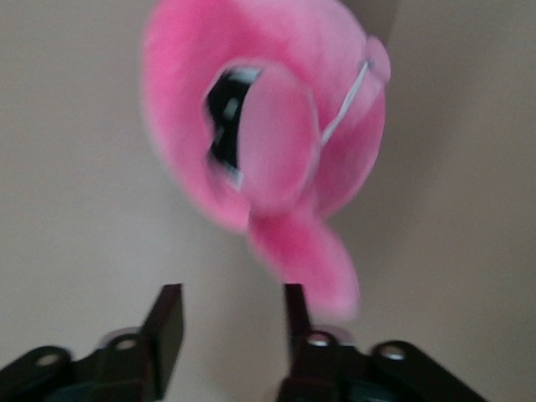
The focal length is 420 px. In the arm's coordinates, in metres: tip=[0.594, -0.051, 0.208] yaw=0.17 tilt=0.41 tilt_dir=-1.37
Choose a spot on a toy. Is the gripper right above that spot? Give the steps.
Toy: at (251, 132)
Where the gripper would land: (239, 99)
Offset right in the image ≈ 0.009 m
Offset up in the image ≈ 0.023 m (measured parallel to the ground, though from here the point appears below the landing spot)
Image right, in the arm's axes = (cos(yaw), sin(yaw)) = (cos(0.17), sin(0.17)) = (0.986, 0.169)
Image up, in the arm's axes = (-sin(yaw), cos(yaw)) = (-0.169, 0.986)
Move = offset right · image right + offset up · image up = 0.009 · (0.986, 0.169) + 0.023 · (-0.169, 0.986) = (0.005, 0.024) m
Goal = tip + move = (0.594, -0.051) + (0.005, 0.024) = (0.599, -0.027) m
Distance to move = √(0.005² + 0.024²) = 0.025 m
Lined up (within 0.02 m)? 0.025 ≥ 0.02, so no
